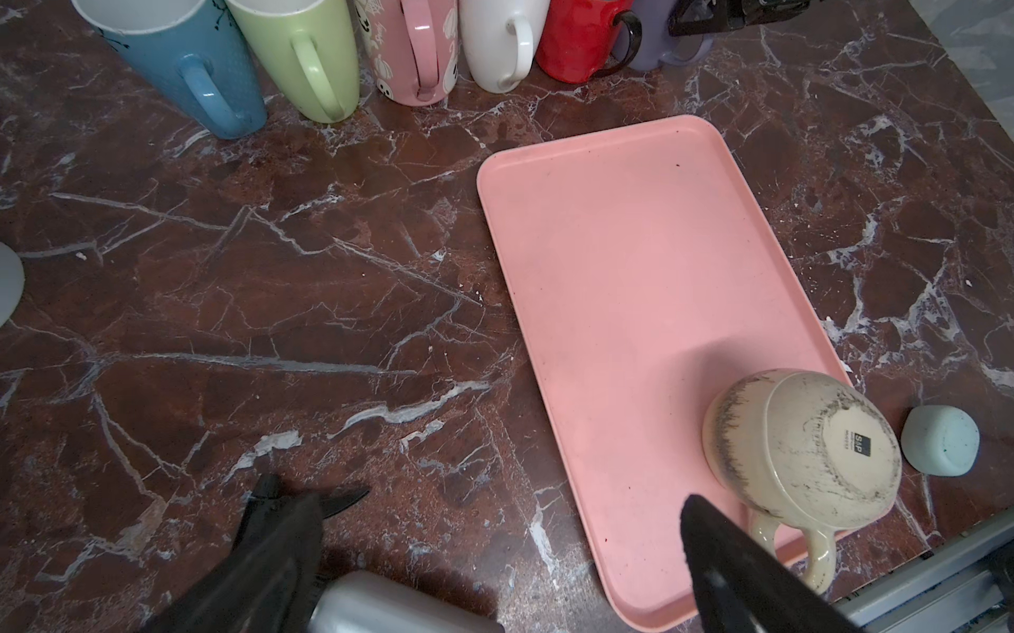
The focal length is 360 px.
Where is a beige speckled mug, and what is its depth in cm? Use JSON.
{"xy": [800, 443], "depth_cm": 21.8}
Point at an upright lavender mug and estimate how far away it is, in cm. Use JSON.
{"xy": [658, 49], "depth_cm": 38.1}
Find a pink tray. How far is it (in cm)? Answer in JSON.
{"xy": [631, 247], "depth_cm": 34.0}
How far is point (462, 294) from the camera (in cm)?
31.1
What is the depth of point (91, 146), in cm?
30.9
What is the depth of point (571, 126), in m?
0.375
